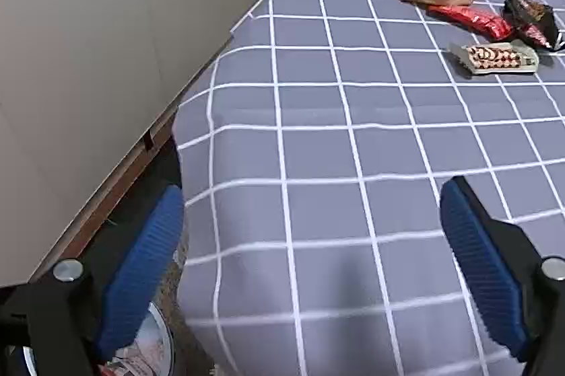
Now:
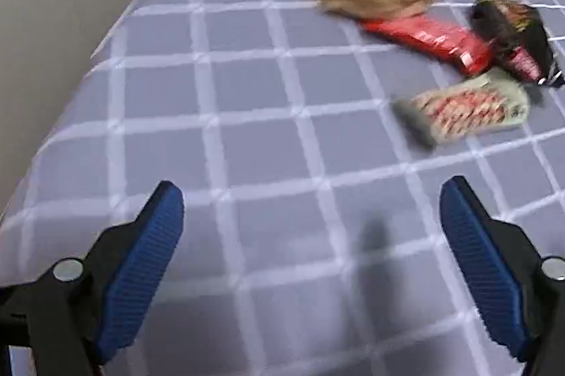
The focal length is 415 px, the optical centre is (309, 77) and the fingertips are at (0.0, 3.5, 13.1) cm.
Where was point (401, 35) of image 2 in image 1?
[452, 13]
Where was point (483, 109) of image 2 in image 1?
[504, 56]
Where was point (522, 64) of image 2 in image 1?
[534, 34]
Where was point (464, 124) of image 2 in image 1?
[492, 64]
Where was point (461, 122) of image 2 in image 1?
[490, 62]
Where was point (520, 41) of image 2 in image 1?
[537, 25]
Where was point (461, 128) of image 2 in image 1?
[490, 66]
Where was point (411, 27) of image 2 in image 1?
[458, 10]
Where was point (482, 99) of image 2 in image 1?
[504, 51]
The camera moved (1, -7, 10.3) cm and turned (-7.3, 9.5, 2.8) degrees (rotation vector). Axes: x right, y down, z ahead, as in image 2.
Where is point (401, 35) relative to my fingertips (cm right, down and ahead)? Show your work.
In image 1: (452, 13)
Lens distortion: small
Corrected for the turn = (452, 13) rotated by (7.3, -9.5, -2.8) degrees = (377, -44)
Shift in y = -44 - 35 = -79 px
Pixels from centre = -44 - 77 = -121 px
Depth = (focal length * move down - pixels from centre * move ahead) / shift = (415 * (-7) - (-121) * 10.3) / (-79) = (-2905 - (-1246.3)) / (-79) = -1658.7 / (-79) = 21.0 cm
Right of the camera = (x - centre x) * depth / focal length = (401 - 309) * 21.0 / 415 = 4.7 cm
Down from the camera = (y - centre y) * depth / focal length = (35 - 77) * 21.0 / 415 = -2.1 cm
Offset = (right, down, depth) - fingertips = (4.7, -2.1, 21.0) - (0.0, 3.5, 13.1) = (4.7, -5.6, 7.9) cm
Would the fingertips close on that exact spot? no
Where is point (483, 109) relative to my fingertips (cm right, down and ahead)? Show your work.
In image 1: (504, 56)
Lens distortion: significant, but it mostly cancels in the depth
Corrected for the turn = (504, 56) rotated by (7.3, -9.5, -2.8) degrees = (425, -2)
Shift in y = -2 - 109 = -111 px
Pixels from centre = -2 - 77 = -79 px
Depth = (focal length * move down - pixels from centre * move ahead) / shift = (415 * (-7) - (-79) * 10.3) / (-111) = (-2905 - (-813.7)) / (-111) = -2091.3 / (-111) = 18.8 cm
Right of the camera ~ 8.4 cm
Down from the camera ~ 1.6 cm
Offset = (right, down, depth) - fingertips = (8.4, 1.6, 18.8) - (0.0, 3.5, 13.1) = (8.4, -1.9, 5.7) cm
Would the fingertips close on that exact spot? no
